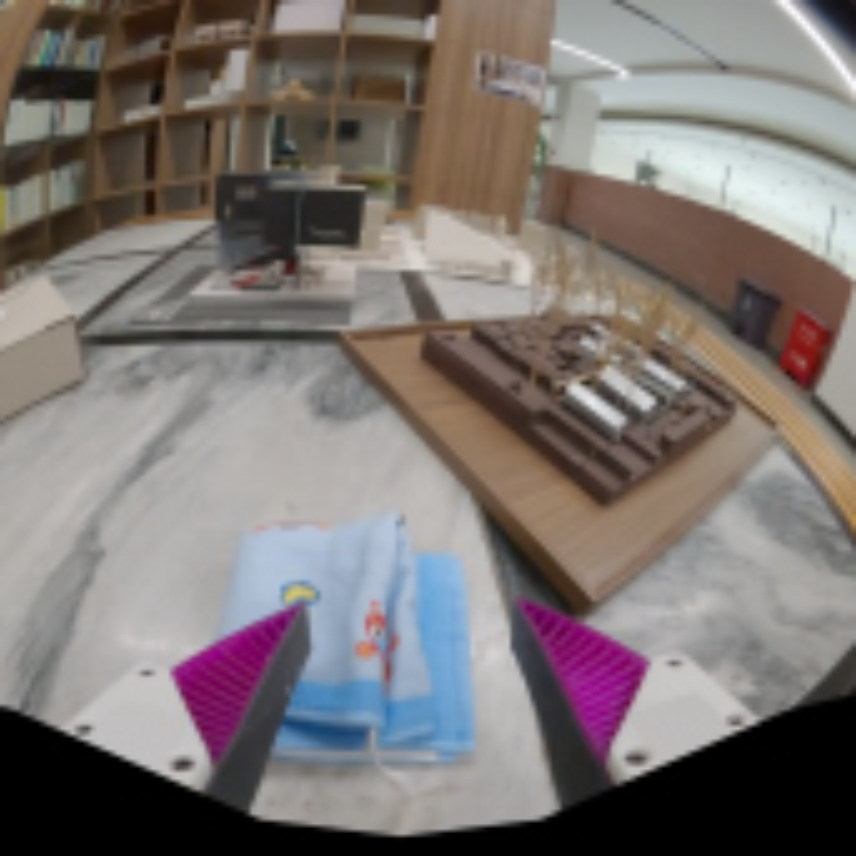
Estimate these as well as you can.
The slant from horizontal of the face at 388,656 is 60°.
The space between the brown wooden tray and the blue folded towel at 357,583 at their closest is 4.0 in.
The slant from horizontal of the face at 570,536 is 0°.
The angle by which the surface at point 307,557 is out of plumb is 83°.
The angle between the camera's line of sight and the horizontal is 35°.
